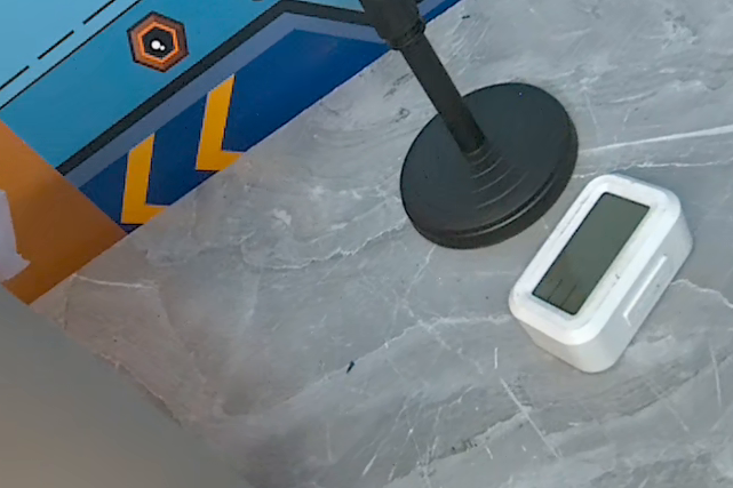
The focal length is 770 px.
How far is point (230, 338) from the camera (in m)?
0.525
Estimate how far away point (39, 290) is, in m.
0.705
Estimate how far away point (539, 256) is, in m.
0.391
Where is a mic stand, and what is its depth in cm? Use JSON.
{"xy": [486, 174], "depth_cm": 46.0}
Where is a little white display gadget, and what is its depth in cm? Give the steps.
Location: (600, 273)
Opposite edges: (547, 349), (658, 187)
Span in pixels = sqrt((658 - 547)**2 + (349 - 187)**2) = 196 px
Physical span ~ 9.3 cm
Depth = focal length * physical span / span in pixels = 770 * 9.3 / 196 = 36.5 cm
